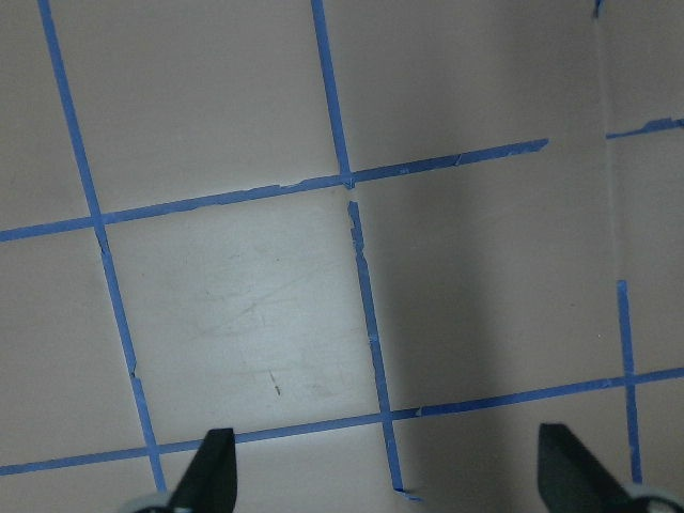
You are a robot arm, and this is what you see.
I want to know how far the surface at (568, 495) is from the surface at (370, 267).
A) 0.361 m
B) 0.123 m
C) 0.210 m
=> A)
How far away does the surface at (370, 267) sit from the point where this was shot?
A) 0.475 m
B) 0.247 m
=> A)
How far away from the viewer does the surface at (105, 321) sit?
A) 0.488 m
B) 0.238 m
=> A)
The surface at (271, 142) and the surface at (568, 495): which is further from the camera?
A) the surface at (568, 495)
B) the surface at (271, 142)
=> B)
In three-dimensional space, how far apart are the surface at (271, 142) and the surface at (174, 275)?
A) 0.738 m
B) 0.157 m
C) 0.341 m
=> B)
